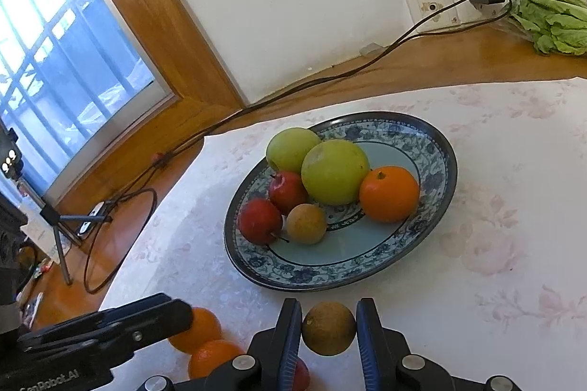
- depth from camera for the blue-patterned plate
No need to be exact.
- roughly 18 cm
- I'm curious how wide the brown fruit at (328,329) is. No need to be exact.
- roughly 2 cm
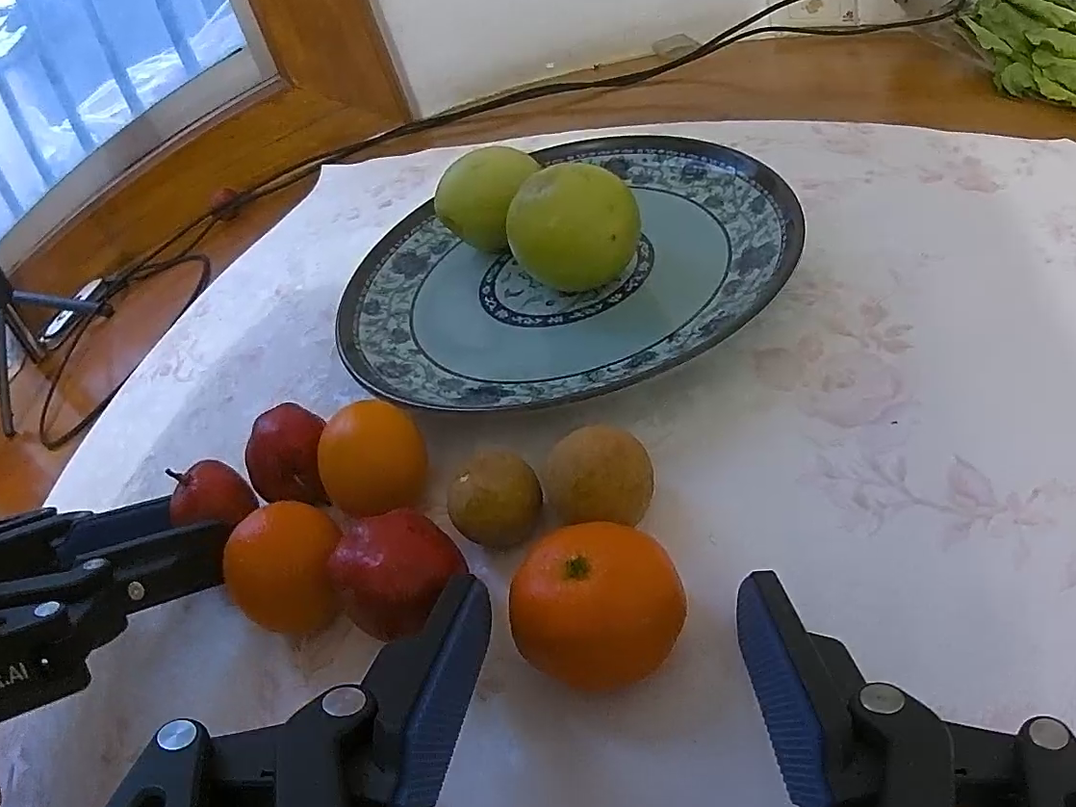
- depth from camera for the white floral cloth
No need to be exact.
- roughly 14 cm
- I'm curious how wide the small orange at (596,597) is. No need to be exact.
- roughly 3 cm
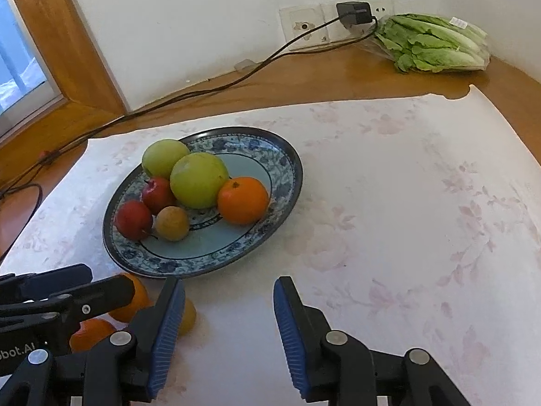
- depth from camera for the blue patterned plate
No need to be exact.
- roughly 20 cm
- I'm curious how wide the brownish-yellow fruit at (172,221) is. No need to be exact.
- roughly 3 cm
